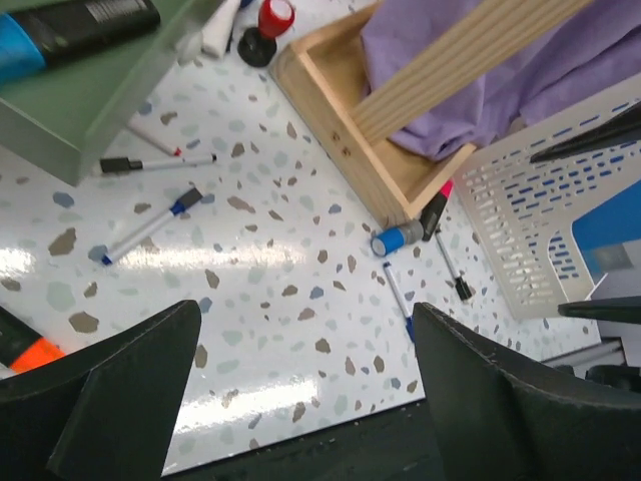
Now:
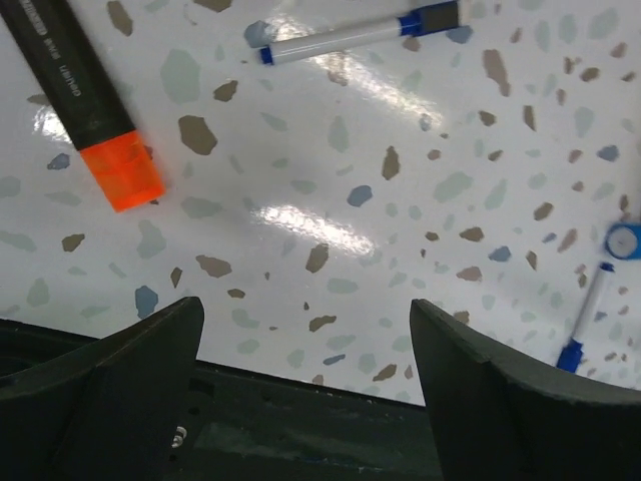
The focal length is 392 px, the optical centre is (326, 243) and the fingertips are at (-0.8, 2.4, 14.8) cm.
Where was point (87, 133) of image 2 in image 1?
[12, 353]
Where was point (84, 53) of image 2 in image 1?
out of view
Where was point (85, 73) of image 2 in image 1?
[1, 320]
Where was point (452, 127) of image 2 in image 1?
[235, 242]
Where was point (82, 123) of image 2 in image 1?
[5, 348]
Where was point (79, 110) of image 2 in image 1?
[3, 342]
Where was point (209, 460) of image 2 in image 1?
out of view
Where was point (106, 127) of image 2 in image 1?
[24, 344]
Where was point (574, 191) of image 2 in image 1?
[332, 237]
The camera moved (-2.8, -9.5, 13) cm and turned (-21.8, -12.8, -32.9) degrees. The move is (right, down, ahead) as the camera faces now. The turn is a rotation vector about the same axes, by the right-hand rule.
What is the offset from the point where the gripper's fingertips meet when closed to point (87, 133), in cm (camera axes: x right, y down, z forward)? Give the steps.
Match in image 1: (12, 353)
Lens distortion: small
Corrected for the turn = (12, 353) rotated by (21.8, 12.8, 32.9) degrees = (154, 57)
Disparity in y = 57 − 133 = -76 px
Pixels from centre = 57 − 243 = -186 px
Depth = (focal length × move down − pixels from centre × move ahead) ÷ disparity = (392 × (-9.5) − (-186) × 13) ÷ (-76) = (-3724 − (-2418)) ÷ (-76) = -1306 ÷ (-76) = 17.2 cm
Right of the camera ≈ -10.7 cm
Down from the camera ≈ -4.9 cm
Offset = (right, down, depth) − fingertips = (-10.7, -4.9, 17.2) − (-0.8, 2.4, 14.8) = (-9.9, -7.3, 2.4) cm
Is that point where the fingertips would close? no
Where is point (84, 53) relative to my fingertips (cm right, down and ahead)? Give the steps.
Match in image 1: out of view, so can't triangulate
Depth by eye ≈ 16.2 cm
Right of the camera ≈ -10.2 cm
Down from the camera ≈ -8.0 cm
Offset = (right, down, depth) − fingertips = (-10.2, -8.0, 16.2) − (-0.8, 2.4, 14.8) = (-9.4, -10.4, 1.4) cm
Is that point where the fingertips would close? no
